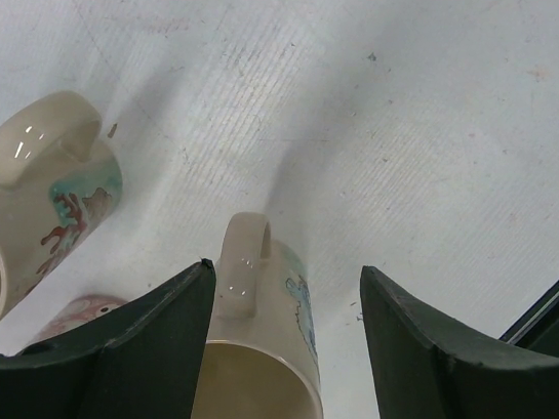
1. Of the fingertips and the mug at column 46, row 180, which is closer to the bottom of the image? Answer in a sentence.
The fingertips are closer to the bottom edge than the mug at column 46, row 180.
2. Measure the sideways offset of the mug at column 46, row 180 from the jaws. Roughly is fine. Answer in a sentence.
Laterally, the mug at column 46, row 180 lies away from the gripper tips by 13 centimetres left.
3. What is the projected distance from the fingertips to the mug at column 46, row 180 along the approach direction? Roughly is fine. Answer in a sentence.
The gripper's remaining advance to be level with the mug at column 46, row 180 is 6 centimetres.
